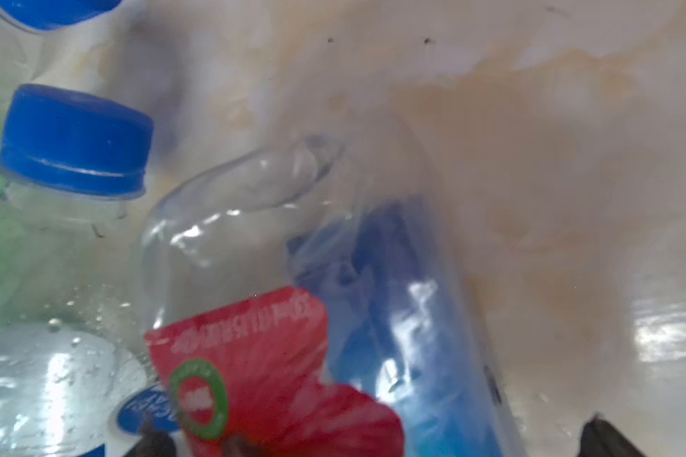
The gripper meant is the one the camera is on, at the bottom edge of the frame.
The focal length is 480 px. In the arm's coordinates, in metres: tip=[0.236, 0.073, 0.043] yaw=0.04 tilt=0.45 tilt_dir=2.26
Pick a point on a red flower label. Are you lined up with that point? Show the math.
Red flower label: at (350, 434)
Where the gripper would land: (370, 450)
Error right in the picture ≈ 0.002 m
Error up in the picture ≈ 0.016 m
Picture right, in the arm's axes = (cos(yaw), sin(yaw)) = (cos(0.04), sin(0.04)) = (0.999, 0.040)
Picture up, in the arm's axes = (-sin(yaw), cos(yaw)) = (-0.040, 0.999)
Move = error right × picture right + error up × picture up = 0.002 × (0.999, 0.040) + 0.016 × (-0.040, 0.999) = (0.001, 0.016) m
New position = tip + move = (0.236, 0.073) + (0.001, 0.016) = (0.237, 0.089) m
Distance to move = √(0.001² + 0.016²) = 0.016 m
Lined up (within 0.02 m)? 0.016 < 0.02, so yes
